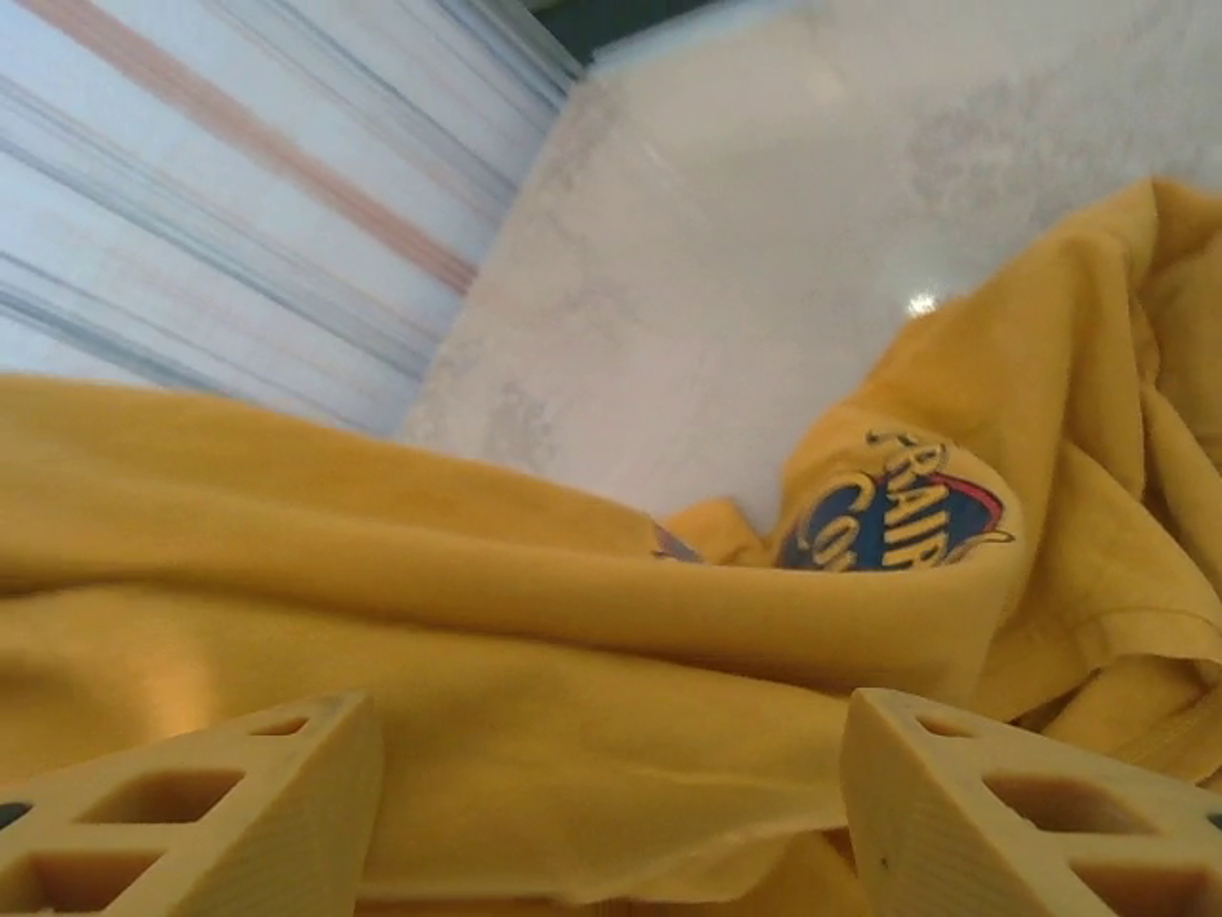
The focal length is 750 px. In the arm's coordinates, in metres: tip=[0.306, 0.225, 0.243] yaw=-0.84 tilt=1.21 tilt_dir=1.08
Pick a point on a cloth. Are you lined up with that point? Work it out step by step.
Cloth: pixel (655, 791)
Where the gripper would land if lowered straight down: (1106, 875)
Error right in the image ~ -0.015 m
Error up in the image ~ -0.002 m
Image right, in the arm's axes = (cos(yaw), sin(yaw)) = (cos(-0.84), sin(-0.84)) = (0.667, -0.745)
Image up, in the arm's axes = (-sin(yaw), cos(yaw)) = (0.745, 0.667)
Move = error right * image right + error up * image up = -0.015 * (0.667, -0.745) + (-0.002) * (0.745, 0.667) = (-0.011, 0.010) m
Target = tip + move = (0.306, 0.225) + (-0.011, 0.010) = (0.295, 0.235) m
Length of the move = sqrt((-0.011)**2 + 0.010**2) = 0.015 m
Lined up (within 0.02 m)? 0.015 < 0.02, so yes
